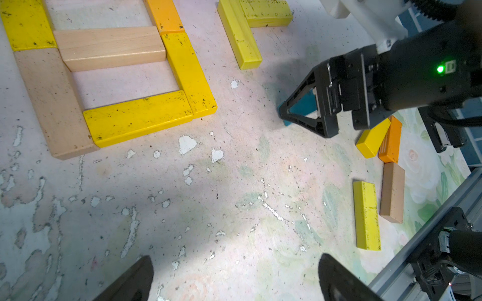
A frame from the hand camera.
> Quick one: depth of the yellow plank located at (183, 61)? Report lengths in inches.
7.3 inches
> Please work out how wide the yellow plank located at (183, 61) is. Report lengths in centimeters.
3.1 centimeters
